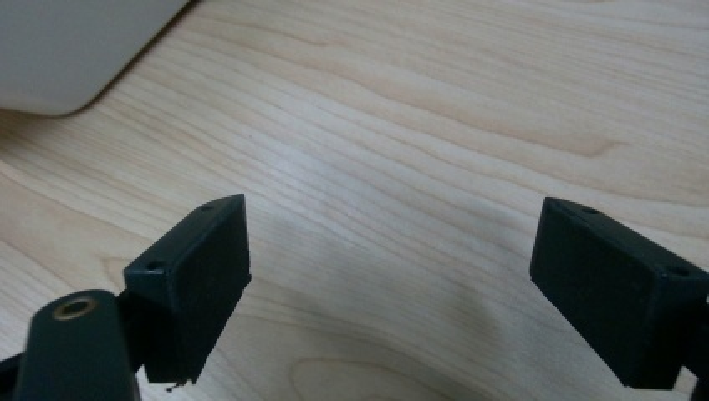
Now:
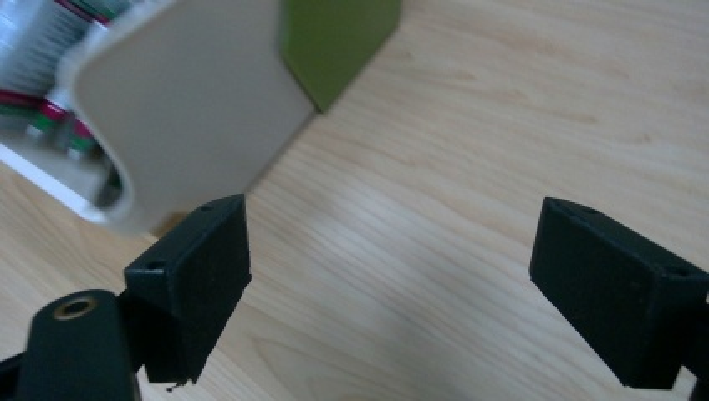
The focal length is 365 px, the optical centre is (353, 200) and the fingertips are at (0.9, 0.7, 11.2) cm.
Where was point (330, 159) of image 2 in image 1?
[220, 46]
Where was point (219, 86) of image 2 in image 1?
out of view
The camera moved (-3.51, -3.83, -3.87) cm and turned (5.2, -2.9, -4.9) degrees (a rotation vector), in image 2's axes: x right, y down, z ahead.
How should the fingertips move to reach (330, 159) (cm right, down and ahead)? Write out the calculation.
Same point in image 1: (220, 46)
Lens distortion: small
Without the rotation = (220, 46) rotated by (-5.2, 2.9, 4.9) degrees = (256, 76)
Shift in y = 76 - 159 = -83 px
Pixels from centre = 76 - 200 = -124 px
Depth = (focal length * move down - pixels from centre * move ahead) / shift = (365 * (-3.83) - (-124) * (-3.87)) / (-83) = (-1397.95 - 479.88) / (-83) = -1877.83 / (-83) = 22.6 cm
Right of the camera = (x - centre x) * depth / focal length = (330 - 353) * 22.6 / 365 = -1.4 cm
Down from the camera = (y - centre y) * depth / focal length = (159 - 200) * 22.6 / 365 = -2.5 cm
Offset = (right, down, depth) - fingertips = (-1.4, -2.5, 22.6) - (0.9, 0.7, 11.2) = (-2.3, -3.2, 11.4) cm
Would the fingertips close on that exact spot? no
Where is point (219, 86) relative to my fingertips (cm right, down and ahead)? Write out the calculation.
Same point in image 1: out of view, so can't triangulate
Depth ~ 15.4 cm
Right of the camera = (x - centre x) * depth / focal length = (219 - 353) * 15.4 / 365 = -5.7 cm
Down from the camera = (y - centre y) * depth / focal length = (86 - 200) * 15.4 / 365 = -4.8 cm
Offset = (right, down, depth) - fingertips = (-5.7, -4.8, 15.4) - (0.9, 0.7, 11.2) = (-6.6, -5.5, 4.2) cm
Would the fingertips close on that exact spot? no
